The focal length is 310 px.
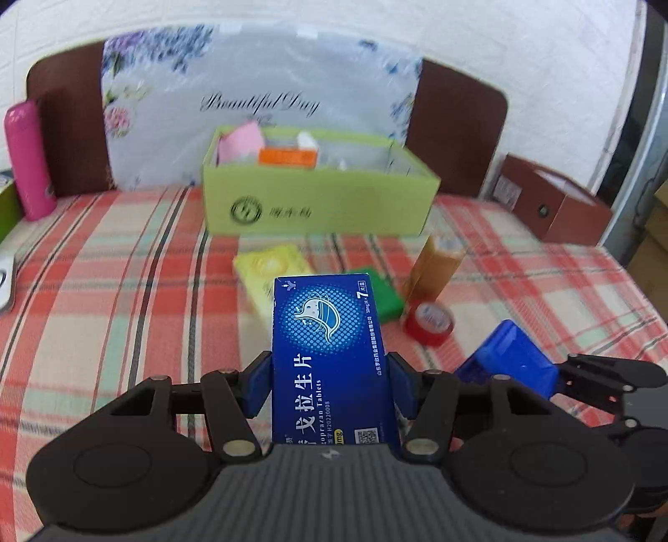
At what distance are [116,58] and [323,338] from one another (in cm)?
46.2

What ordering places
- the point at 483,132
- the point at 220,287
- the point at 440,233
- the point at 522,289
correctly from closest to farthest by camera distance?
1. the point at 220,287
2. the point at 522,289
3. the point at 440,233
4. the point at 483,132

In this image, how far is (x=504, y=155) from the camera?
54.7 cm

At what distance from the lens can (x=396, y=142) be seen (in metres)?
0.444

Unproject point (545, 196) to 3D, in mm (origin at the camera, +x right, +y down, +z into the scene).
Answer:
(401, -161, 460)

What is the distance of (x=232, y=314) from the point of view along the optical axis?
0.266 metres

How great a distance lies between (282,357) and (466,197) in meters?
0.570

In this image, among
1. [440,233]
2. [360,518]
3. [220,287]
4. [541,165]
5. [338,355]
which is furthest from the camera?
[541,165]

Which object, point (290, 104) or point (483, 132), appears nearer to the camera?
point (290, 104)

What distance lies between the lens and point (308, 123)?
0.419m

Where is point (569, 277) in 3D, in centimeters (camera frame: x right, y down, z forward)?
(42.3, -1.0, 42.8)

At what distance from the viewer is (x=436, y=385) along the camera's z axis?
0.306ft

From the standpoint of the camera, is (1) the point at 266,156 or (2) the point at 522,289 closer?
(1) the point at 266,156

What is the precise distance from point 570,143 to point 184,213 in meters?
0.867

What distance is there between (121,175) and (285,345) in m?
0.441

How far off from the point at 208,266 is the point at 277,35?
32.4cm

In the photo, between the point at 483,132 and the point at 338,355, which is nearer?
the point at 338,355

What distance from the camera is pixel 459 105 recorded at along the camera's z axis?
43.9 cm

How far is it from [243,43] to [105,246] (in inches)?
12.49

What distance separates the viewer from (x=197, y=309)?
0.861 ft

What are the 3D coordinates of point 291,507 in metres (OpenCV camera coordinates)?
(-0.007, 0.040, 0.044)

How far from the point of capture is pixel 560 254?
0.474m

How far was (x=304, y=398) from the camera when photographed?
12.6cm
